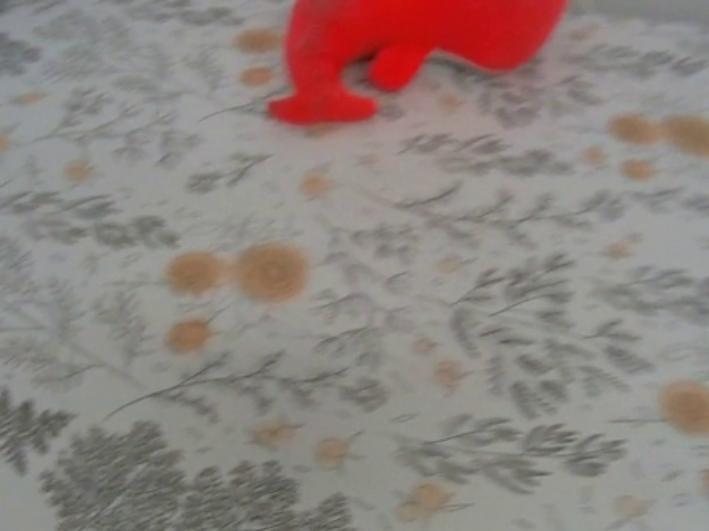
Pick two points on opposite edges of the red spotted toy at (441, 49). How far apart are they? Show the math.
Physical size ≈ 16.2 cm
Opposite edges: (286, 49), (537, 49)
Size in the image = 537 - 286 = 251 px
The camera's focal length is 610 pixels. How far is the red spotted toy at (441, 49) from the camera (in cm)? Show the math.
Depth = focal length × physical size / size in the image = 610 × 16.2 / 251 = 39.4 cm
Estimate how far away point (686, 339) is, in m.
0.32
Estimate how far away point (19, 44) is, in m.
0.42
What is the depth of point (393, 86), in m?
0.39
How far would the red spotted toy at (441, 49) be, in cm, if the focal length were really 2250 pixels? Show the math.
Depth = focal length × physical size / size in the image = 2250 × 16.2 / 251 = 145.2 cm
